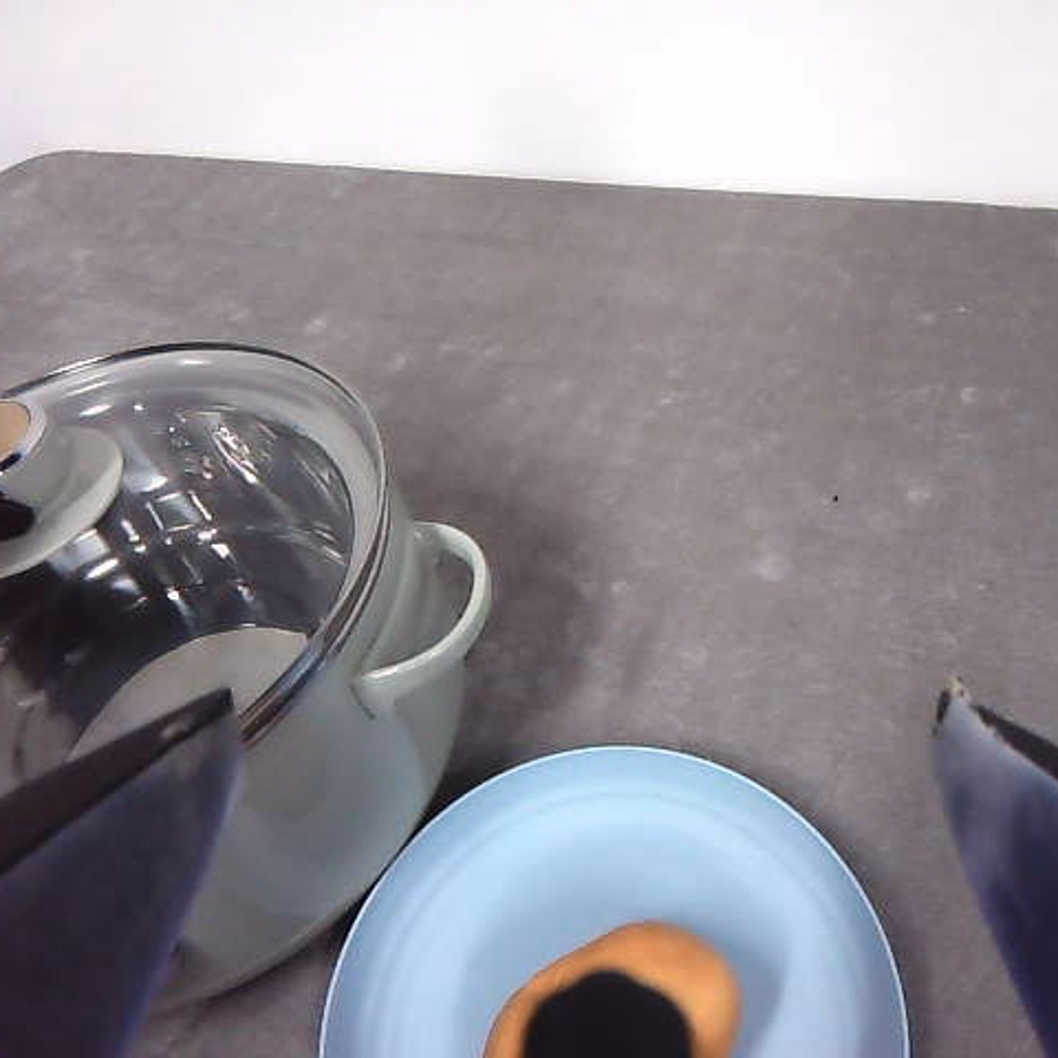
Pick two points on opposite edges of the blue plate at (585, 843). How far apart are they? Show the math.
True span ≈ 18.4 cm
Opposite edges: (369, 902), (867, 902)
Span in the image = 867 - 369 = 498 px
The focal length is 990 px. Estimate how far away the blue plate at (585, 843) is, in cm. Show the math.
Distance = focal length * true span / span in the image = 990 * 18.4 / 498 = 36.6 cm
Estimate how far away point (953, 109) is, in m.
0.640
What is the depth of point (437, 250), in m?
0.723
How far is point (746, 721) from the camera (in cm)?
43.6
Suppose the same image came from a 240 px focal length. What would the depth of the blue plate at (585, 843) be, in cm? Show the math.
Distance = focal length * true span / span in the image = 240 * 18.4 / 498 = 8.9 cm
